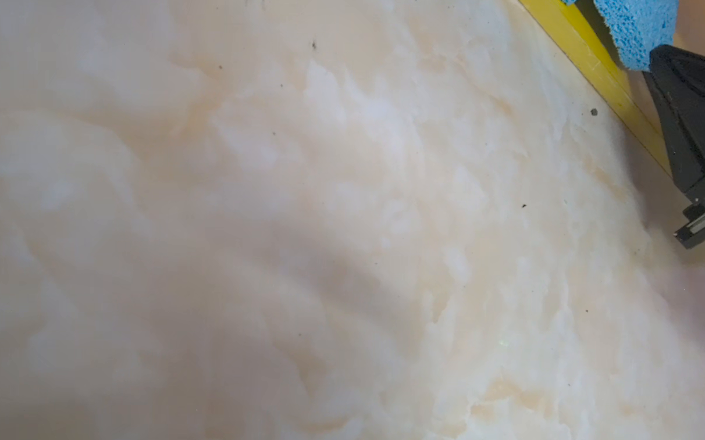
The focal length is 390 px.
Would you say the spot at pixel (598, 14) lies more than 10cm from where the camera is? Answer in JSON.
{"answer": true}

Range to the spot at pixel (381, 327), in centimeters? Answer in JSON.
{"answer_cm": 13.9}

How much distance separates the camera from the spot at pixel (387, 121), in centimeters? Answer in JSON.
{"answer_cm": 15.9}

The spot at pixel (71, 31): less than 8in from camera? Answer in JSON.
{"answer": true}

